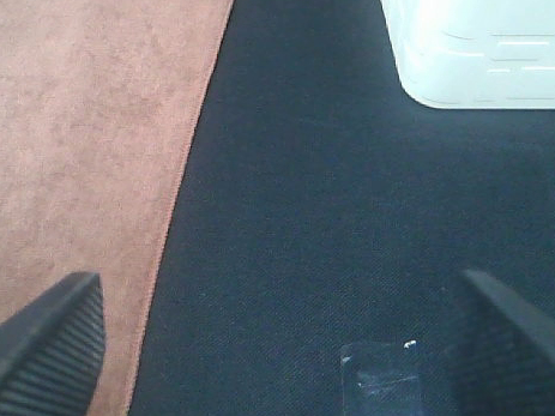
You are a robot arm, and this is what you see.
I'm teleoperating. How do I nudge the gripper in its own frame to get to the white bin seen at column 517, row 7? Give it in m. right 0.168, up 0.023, forward 0.310
